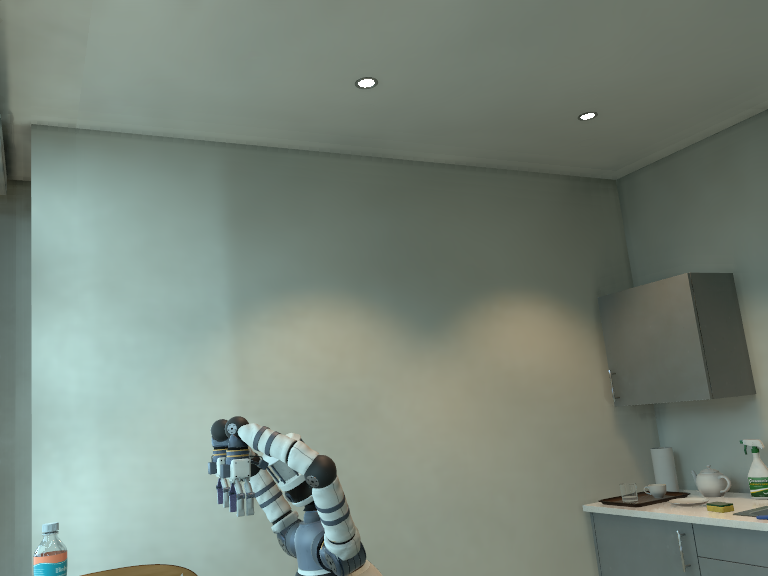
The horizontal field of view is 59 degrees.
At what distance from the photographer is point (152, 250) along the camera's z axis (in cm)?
278.4

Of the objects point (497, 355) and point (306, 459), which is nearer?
point (306, 459)

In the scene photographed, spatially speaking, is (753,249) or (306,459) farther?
(753,249)

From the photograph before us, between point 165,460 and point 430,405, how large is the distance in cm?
121.0

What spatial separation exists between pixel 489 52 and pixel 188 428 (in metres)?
1.83

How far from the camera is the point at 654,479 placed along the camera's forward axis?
3.74 metres

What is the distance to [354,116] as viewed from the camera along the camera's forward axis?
2892 mm

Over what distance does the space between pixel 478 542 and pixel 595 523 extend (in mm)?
688

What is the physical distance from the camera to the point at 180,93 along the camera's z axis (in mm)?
2554

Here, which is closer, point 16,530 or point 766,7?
point 766,7

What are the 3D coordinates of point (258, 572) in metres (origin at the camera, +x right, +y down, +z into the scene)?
(-0.497, 1.126, 2.707)

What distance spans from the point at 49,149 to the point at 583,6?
2.05 metres

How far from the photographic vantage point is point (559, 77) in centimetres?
272.3

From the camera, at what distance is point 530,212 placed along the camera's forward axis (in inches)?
147.16

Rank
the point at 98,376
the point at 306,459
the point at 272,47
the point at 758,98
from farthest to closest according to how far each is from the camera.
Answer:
1. the point at 758,98
2. the point at 98,376
3. the point at 272,47
4. the point at 306,459

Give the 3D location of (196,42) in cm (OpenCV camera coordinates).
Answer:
(-61.2, -80.1, 223.3)

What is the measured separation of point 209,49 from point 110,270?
972 millimetres

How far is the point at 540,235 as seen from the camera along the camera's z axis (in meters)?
3.73

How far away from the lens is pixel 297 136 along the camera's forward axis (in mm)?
3036

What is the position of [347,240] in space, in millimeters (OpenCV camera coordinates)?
(-170, -222, 3195)

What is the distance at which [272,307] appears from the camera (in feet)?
9.72

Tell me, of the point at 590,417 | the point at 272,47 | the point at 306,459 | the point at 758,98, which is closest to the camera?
the point at 306,459

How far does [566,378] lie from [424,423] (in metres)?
0.90
